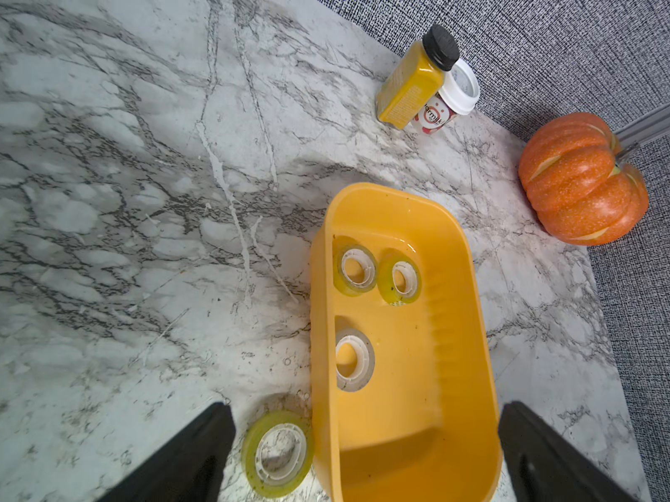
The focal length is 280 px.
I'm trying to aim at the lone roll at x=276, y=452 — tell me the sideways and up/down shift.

Left 6.2 cm; down 12.3 cm

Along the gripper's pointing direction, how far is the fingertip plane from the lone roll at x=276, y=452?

5.9 cm

